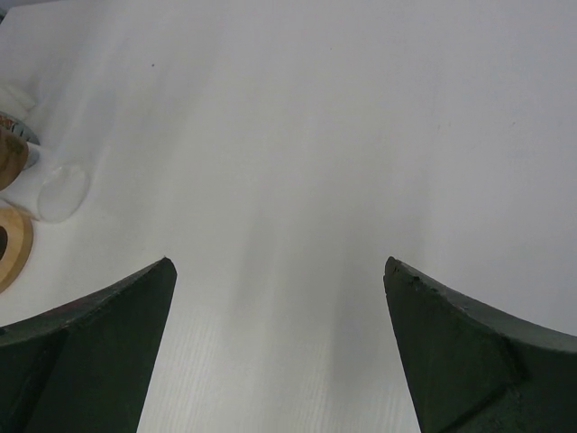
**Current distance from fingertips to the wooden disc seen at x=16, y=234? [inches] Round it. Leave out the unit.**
17

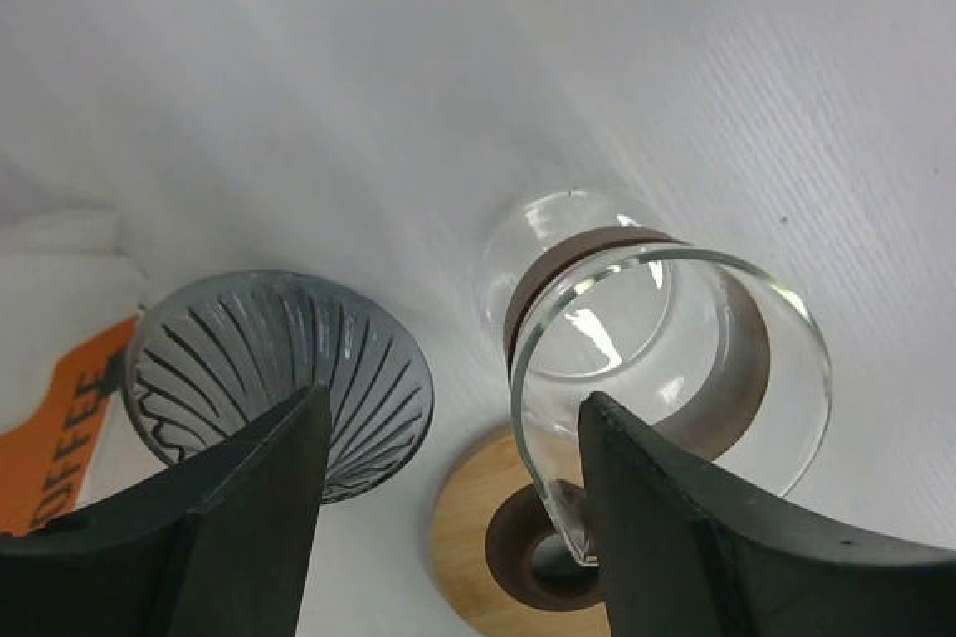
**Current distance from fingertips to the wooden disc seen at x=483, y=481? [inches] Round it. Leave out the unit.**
6

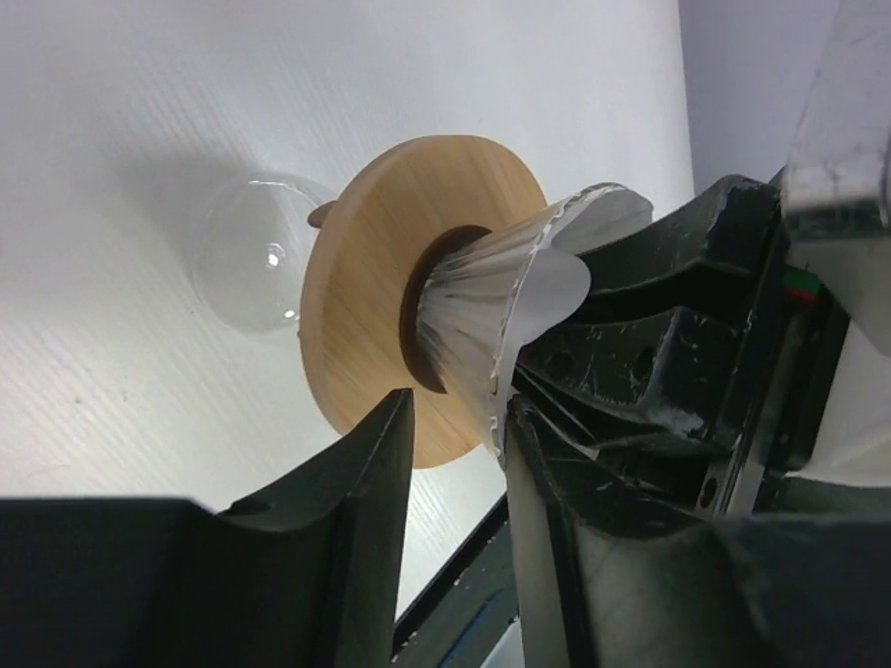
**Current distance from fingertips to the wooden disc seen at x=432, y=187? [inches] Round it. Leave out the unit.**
3

